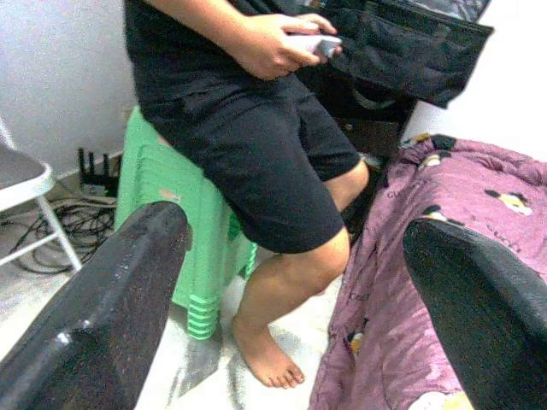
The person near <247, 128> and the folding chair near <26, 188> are 491 millimeters apart.
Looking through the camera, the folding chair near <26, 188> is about 693 millimeters away.
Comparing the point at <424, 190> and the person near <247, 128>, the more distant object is the point at <424, 190>.
